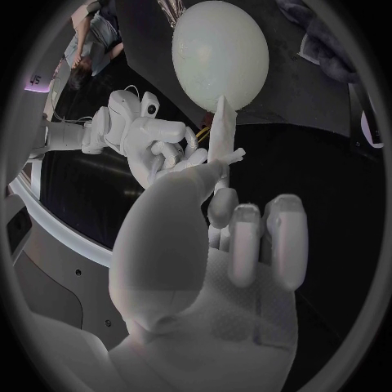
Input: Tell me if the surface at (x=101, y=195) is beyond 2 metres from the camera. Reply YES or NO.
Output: NO.
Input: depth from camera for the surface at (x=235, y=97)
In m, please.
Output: Roughly 0.139 metres.
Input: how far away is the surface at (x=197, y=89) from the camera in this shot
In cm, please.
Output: Roughly 14.3 centimetres.
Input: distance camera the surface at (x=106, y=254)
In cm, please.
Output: Roughly 89.9 centimetres.
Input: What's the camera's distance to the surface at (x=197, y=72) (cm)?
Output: Roughly 11.9 centimetres.
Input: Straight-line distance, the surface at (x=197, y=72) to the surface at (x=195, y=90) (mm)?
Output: Roughly 28 millimetres.
